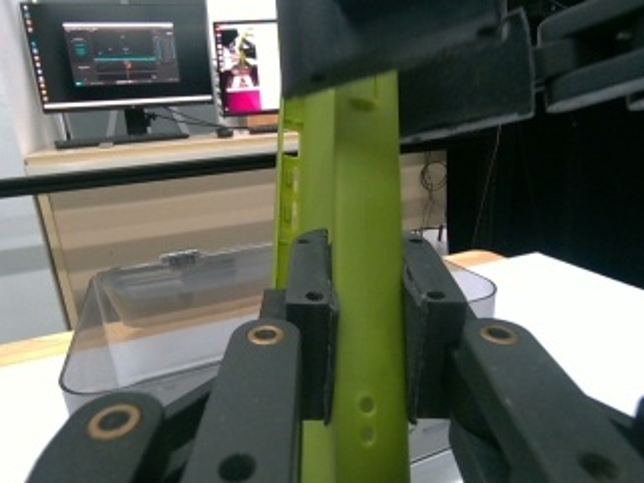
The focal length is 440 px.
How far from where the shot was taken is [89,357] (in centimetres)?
24.4

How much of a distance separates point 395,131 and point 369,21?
21mm

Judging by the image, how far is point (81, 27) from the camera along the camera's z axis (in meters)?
1.49

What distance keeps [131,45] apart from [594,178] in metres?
1.58

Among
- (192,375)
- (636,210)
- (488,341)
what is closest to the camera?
(488,341)

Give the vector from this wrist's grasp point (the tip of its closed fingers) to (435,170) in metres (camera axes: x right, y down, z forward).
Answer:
(0.438, -0.288, 1.610)

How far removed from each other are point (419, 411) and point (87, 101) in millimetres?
1815

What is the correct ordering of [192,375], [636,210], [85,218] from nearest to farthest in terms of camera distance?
[192,375] → [636,210] → [85,218]

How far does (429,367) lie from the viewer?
72mm

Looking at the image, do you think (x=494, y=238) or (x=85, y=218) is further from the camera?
(x=494, y=238)

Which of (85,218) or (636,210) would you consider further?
(85,218)

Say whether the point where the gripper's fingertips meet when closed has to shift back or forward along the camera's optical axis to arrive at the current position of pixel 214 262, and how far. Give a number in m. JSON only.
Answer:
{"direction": "forward", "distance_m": 0.241}

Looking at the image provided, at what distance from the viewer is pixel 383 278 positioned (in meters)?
0.07

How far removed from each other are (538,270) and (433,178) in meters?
1.24

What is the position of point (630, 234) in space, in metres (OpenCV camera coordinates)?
(0.775, -0.018, 1.103)

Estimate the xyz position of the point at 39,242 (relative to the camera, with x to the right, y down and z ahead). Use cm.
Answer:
(-83.6, 0.3, 126.6)

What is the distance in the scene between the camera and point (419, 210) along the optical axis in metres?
1.76

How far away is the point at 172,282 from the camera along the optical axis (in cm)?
34.4

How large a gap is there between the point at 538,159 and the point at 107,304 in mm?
1333

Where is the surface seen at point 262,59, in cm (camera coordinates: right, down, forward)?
(-23.7, -72.6, 173.2)

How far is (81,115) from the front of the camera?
6.523ft

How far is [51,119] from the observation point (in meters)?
1.67

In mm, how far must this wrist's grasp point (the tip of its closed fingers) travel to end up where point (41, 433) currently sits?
301

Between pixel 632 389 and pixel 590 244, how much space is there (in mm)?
1057

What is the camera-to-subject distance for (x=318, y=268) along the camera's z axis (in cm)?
7.8

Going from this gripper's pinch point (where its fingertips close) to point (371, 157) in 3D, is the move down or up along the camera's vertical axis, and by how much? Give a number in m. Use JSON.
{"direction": "up", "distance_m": 0.022}
